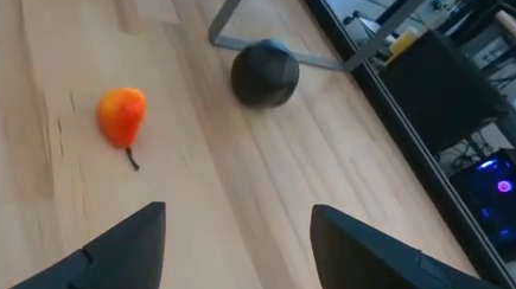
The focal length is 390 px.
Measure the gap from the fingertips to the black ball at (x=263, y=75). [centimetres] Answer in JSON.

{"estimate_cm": 21.6}

